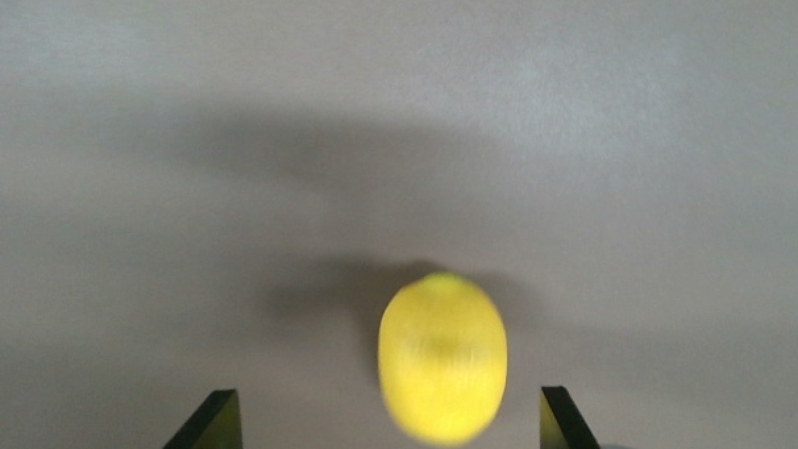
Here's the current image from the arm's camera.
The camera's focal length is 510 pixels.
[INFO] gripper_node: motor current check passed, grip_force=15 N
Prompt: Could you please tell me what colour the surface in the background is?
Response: The surface is a greyish colour.

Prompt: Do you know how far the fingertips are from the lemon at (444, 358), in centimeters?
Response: 3.8

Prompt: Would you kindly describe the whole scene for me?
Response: A yellow, lemon-like object sits on a plain, greyish surface. Two dark gripper fingertips reach in from the bottom edge on either side of it, and soft shadows fall across the surface.

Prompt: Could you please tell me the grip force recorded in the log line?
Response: It is 15 N.

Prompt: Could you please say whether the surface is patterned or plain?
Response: The surface looks plain, with no printed pattern, only soft shadows and a faint sheen.

